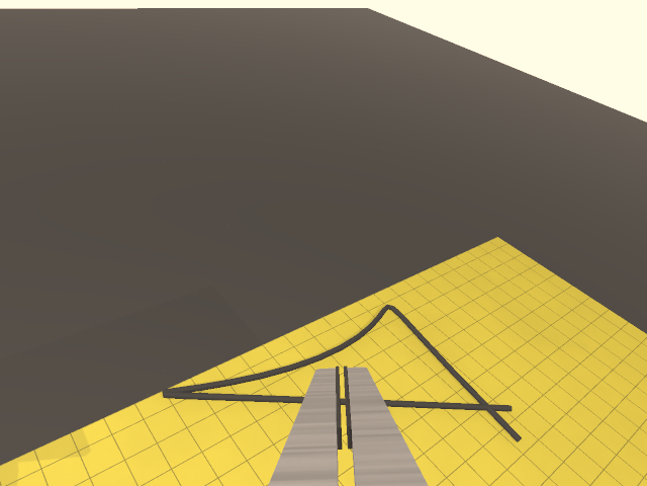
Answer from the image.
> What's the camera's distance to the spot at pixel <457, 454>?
About 0.332 meters.
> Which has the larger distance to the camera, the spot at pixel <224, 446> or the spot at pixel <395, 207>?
The spot at pixel <395, 207>.
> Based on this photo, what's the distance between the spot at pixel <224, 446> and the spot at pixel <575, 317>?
About 0.337 meters.
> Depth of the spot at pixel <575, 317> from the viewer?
About 0.467 meters.
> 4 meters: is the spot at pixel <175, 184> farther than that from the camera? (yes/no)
No.
